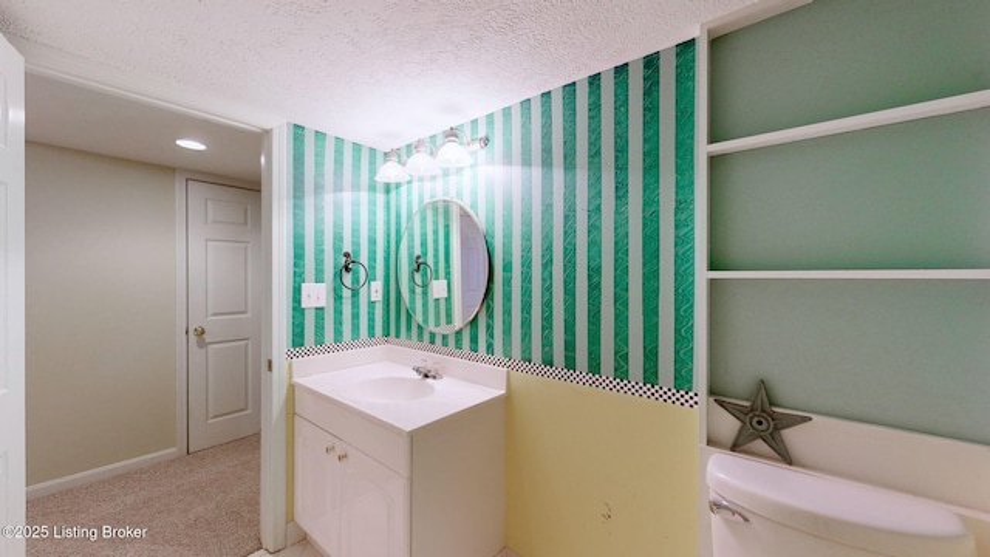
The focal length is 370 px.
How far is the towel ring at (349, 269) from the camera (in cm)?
201.4
